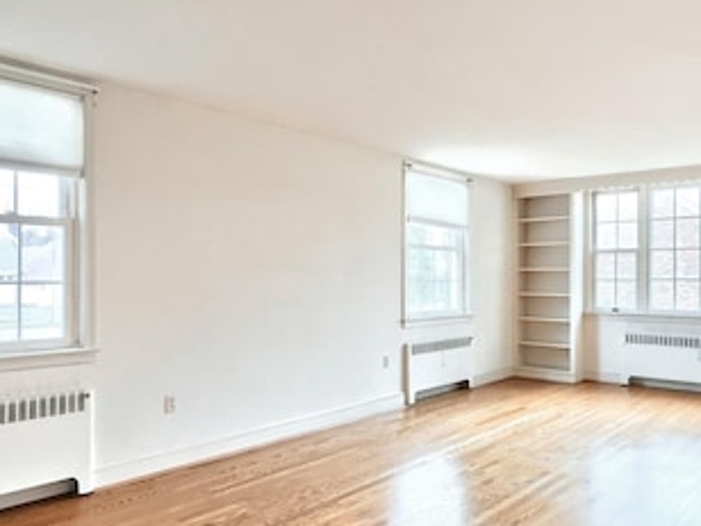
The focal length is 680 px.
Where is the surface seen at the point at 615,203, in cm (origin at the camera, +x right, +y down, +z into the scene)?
(319, -69, 808)

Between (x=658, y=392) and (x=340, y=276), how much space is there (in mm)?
4023

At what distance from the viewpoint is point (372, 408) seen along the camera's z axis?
626cm

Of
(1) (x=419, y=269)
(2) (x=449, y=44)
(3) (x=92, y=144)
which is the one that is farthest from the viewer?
(1) (x=419, y=269)

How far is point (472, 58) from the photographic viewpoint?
376 cm

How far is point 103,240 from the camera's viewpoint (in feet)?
13.9

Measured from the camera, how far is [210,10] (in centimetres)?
317

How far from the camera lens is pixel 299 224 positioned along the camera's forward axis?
5615mm

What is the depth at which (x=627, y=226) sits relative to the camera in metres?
7.98

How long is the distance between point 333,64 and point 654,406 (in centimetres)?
483

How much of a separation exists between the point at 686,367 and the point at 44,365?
6.45 m

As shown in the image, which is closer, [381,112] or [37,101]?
[37,101]

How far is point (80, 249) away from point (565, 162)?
4.84 m

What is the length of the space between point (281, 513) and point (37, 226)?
2172 mm

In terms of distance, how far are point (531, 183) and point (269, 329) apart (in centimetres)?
455

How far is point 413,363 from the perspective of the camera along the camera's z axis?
6.79 meters

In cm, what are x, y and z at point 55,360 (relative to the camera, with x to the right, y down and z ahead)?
(-171, 58, 398)

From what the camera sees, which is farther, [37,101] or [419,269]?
[419,269]

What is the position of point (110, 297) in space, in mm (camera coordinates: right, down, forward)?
(-1483, 223, 4254)

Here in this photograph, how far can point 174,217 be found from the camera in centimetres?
463

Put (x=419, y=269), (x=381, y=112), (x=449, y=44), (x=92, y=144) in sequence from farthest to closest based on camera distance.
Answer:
(x=419, y=269) → (x=381, y=112) → (x=92, y=144) → (x=449, y=44)

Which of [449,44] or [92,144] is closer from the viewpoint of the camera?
[449,44]

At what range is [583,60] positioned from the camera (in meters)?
3.77
